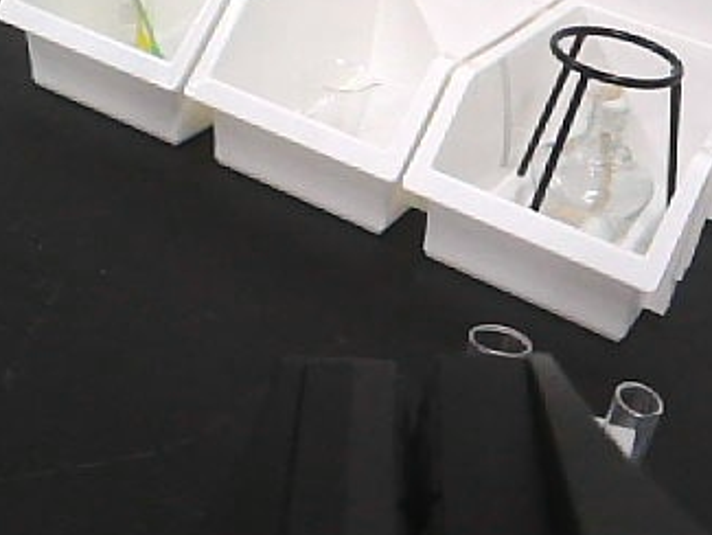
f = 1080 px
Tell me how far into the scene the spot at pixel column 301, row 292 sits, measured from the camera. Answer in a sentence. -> The spot at pixel column 301, row 292 is at a depth of 613 millimetres.
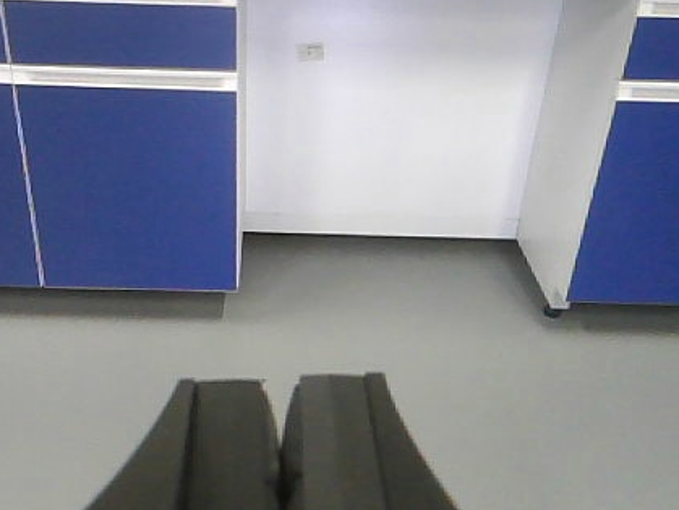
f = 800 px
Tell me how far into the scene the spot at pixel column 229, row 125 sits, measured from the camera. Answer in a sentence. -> The spot at pixel column 229, row 125 is at a depth of 1411 millimetres.
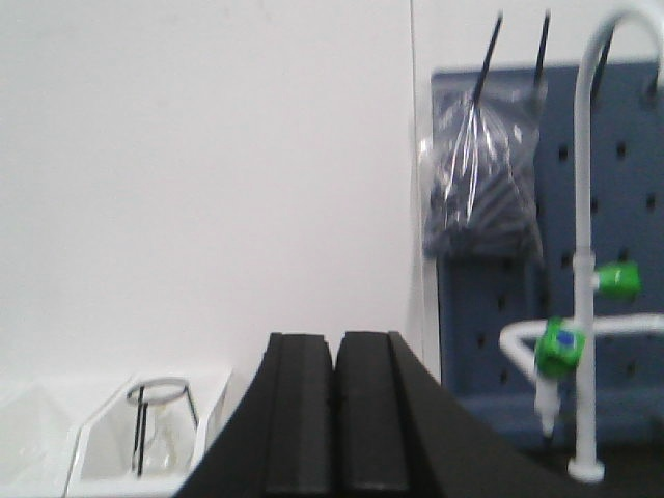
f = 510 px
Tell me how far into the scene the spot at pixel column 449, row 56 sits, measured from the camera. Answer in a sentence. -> The spot at pixel column 449, row 56 is at a depth of 818 millimetres.
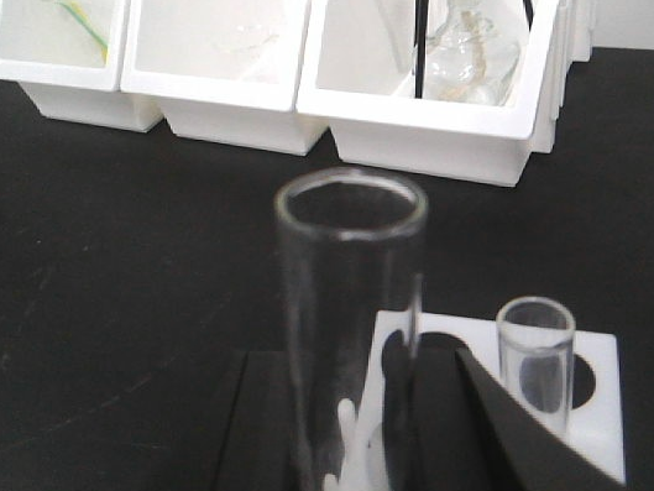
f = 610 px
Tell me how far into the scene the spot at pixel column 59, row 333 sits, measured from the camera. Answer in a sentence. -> The spot at pixel column 59, row 333 is at a depth of 365 millimetres.
